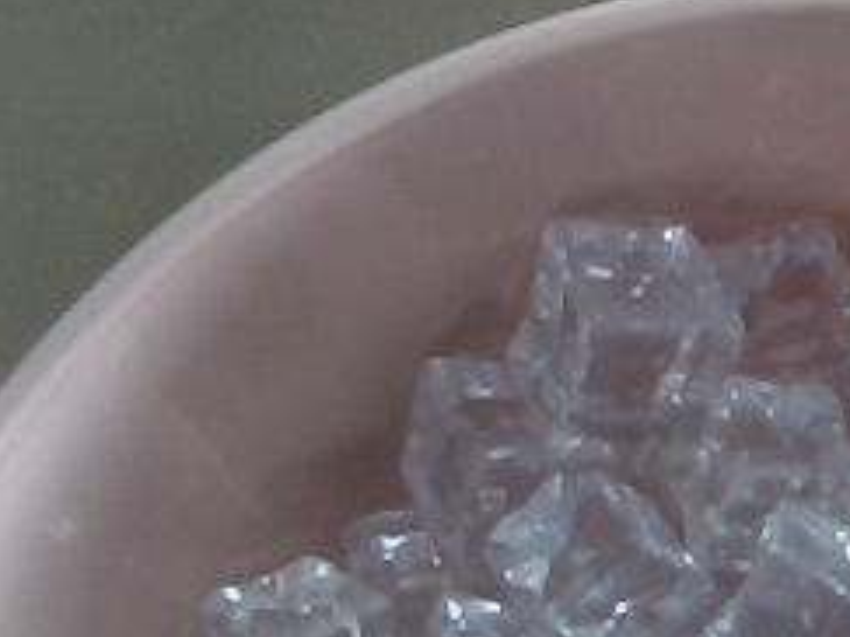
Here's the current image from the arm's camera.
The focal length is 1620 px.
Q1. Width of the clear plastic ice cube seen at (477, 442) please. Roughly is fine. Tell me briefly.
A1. Roughly 18 millimetres.

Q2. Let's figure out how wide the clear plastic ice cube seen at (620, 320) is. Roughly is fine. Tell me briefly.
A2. That'd be about 28 millimetres.

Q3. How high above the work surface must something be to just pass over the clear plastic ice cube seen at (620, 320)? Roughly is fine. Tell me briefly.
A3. It reaches 55 millimetres.

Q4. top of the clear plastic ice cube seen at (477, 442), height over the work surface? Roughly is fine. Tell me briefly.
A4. Its top is 47 millimetres up.

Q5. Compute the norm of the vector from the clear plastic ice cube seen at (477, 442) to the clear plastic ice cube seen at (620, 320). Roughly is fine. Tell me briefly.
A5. I'd say 25 millimetres.

